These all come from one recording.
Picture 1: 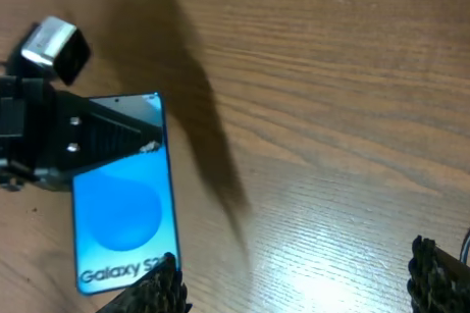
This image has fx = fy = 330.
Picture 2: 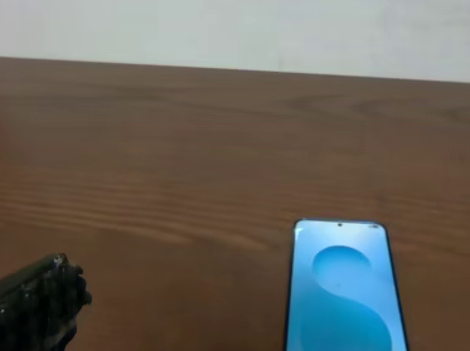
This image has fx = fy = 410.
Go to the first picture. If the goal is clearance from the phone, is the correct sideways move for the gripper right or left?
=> right
